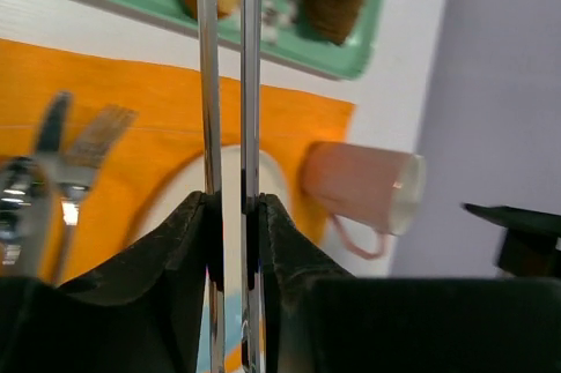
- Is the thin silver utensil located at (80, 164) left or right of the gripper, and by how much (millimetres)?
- left by 98 millimeters
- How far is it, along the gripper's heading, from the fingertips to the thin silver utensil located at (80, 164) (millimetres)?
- approximately 85 millimeters
